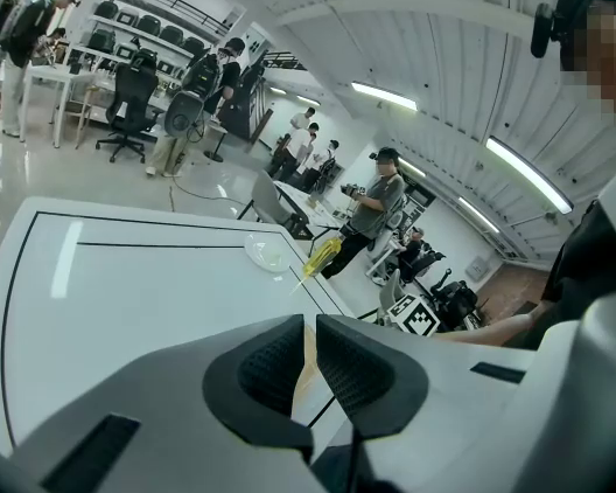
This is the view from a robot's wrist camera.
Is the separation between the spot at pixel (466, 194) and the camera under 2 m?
No.
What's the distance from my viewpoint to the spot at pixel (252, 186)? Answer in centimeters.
Roughly 317.9 cm.
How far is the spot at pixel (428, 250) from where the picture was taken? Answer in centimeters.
Looks like 366.3 cm.
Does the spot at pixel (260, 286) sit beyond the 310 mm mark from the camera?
Yes.
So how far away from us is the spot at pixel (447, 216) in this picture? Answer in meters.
The spot at pixel (447, 216) sits about 4.140 m away.
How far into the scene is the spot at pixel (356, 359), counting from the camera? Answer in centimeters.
Looks like 8.4 cm.
